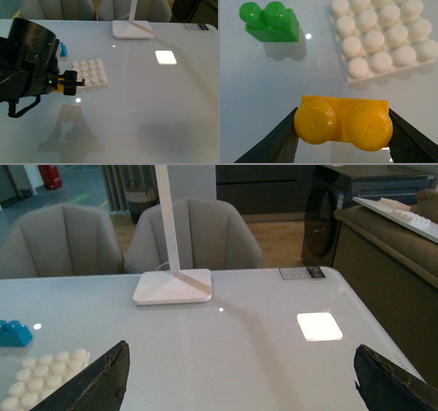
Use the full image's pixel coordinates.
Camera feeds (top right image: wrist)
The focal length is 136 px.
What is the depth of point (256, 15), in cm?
16.1
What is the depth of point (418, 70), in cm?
19.6
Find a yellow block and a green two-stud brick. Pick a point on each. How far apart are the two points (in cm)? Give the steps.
Yellow block: at (344, 124), depth ≈ 8.8 cm
Green two-stud brick: at (271, 22), depth ≈ 16.4 cm
Offset across the image ≈ 12.9 cm
Depth offset = 16.4 - 8.8 = 7.6 cm
Total distance = sqrt(offset across the image^2 + depth offset^2) = sqrt(12.9^2 + 7.6^2) = 15.0 cm
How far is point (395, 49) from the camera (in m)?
0.185
